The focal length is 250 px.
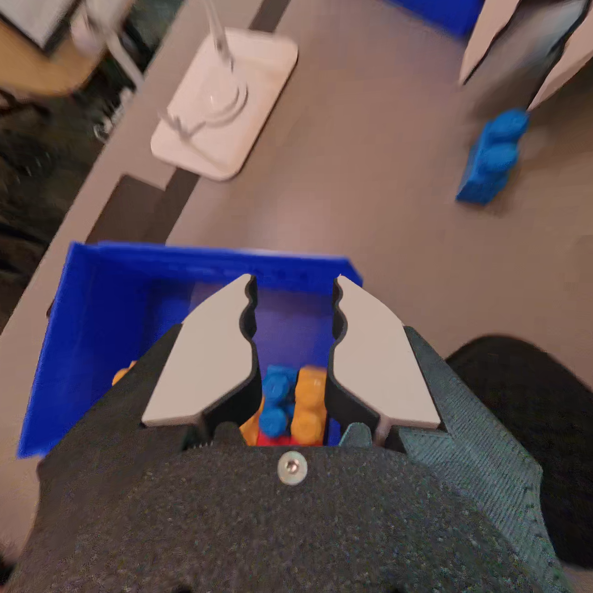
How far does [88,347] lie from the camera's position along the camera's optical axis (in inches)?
10.87

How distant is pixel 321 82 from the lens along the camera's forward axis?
33.8 centimetres

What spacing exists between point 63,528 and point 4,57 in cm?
31.1

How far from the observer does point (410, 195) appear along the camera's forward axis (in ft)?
0.94

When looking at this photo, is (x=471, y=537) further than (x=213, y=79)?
No

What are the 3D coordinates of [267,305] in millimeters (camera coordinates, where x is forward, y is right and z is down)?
(304, -35, 11)

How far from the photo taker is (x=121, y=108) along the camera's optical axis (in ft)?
4.28

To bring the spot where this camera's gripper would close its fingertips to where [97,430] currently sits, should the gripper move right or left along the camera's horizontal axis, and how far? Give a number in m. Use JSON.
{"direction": "left", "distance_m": 0.045}

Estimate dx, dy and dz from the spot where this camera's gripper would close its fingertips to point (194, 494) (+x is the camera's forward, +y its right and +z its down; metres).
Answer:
(-0.099, -0.017, 0.045)

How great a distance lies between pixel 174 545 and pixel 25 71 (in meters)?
0.33

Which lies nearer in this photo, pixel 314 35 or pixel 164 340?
pixel 164 340

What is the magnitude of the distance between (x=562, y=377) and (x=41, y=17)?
0.51 m

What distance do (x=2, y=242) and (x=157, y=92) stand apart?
73.33 inches

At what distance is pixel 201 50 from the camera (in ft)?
1.28

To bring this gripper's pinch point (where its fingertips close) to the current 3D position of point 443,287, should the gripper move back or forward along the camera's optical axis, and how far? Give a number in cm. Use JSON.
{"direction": "forward", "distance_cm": 12.2}

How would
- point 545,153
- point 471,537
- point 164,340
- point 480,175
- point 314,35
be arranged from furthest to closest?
point 314,35, point 545,153, point 480,175, point 164,340, point 471,537

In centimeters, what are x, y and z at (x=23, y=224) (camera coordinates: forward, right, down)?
(146.4, -160.8, -42.6)

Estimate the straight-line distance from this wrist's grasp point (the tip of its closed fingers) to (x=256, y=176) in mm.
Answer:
253

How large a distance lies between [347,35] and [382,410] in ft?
1.56

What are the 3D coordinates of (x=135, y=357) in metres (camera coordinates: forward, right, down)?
(0.333, -0.215, 0.081)

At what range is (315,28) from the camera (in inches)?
13.94

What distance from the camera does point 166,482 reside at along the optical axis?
4.7 cm

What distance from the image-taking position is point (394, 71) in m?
0.32

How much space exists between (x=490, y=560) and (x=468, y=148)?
1.179 feet

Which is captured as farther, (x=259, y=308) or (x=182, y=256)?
(x=259, y=308)

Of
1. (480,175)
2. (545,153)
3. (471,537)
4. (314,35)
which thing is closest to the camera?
(471,537)

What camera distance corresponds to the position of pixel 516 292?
0.818 feet
